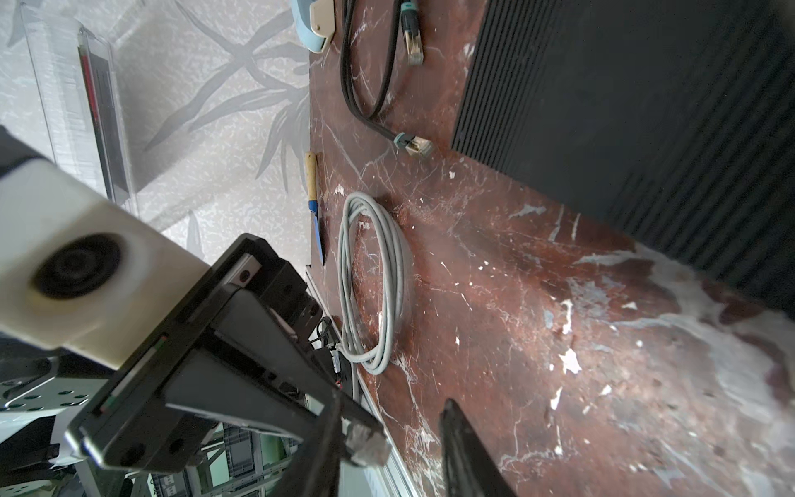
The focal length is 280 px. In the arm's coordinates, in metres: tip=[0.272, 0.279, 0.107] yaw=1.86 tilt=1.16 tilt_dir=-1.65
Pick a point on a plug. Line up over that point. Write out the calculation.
Plug: pixel (367, 443)
Going straight down, the gripper lands at: (565, 349)
Offset right in the image ~ -0.006 m
Offset up in the image ~ -0.014 m
Image right, in the arm's axes = (cos(yaw), sin(yaw)) = (cos(1.86), sin(1.86)) = (-0.285, 0.958)
Image up, in the arm's axes = (-sin(yaw), cos(yaw)) = (-0.958, -0.285)
Move = offset right * image right + offset up * image up = -0.006 * (-0.285, 0.958) + (-0.014) * (-0.958, -0.285) = (0.015, -0.002) m
Goal = tip + move = (0.272, 0.279) + (0.015, -0.002) = (0.287, 0.277) m
Distance to move = sqrt(0.015**2 + (-0.002)**2) = 0.015 m
Lined up already (within 0.02 m)? 0.015 < 0.02, so yes
